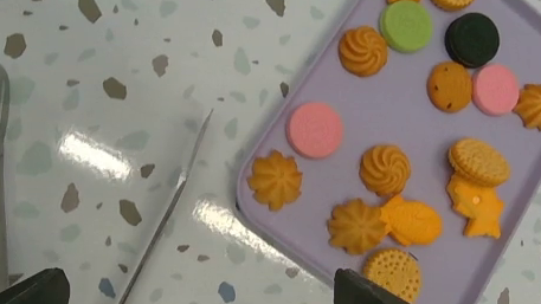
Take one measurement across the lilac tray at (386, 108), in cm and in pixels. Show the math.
True size ≈ 22.1 cm
Edge pixels: (317, 60), (527, 205)
Size in the image = √((527 - 317)² + (205 - 60)²) = 255 px
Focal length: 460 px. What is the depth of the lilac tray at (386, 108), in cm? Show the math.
Distance from the camera = focal length · true size / size in the image = 460 · 22.1 / 255 = 39.9 cm
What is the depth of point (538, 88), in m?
0.40
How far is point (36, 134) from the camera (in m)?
0.32
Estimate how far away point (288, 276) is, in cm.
35.2
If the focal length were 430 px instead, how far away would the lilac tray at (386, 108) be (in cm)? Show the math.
Distance from the camera = focal length · true size / size in the image = 430 · 22.1 / 255 = 37.3 cm
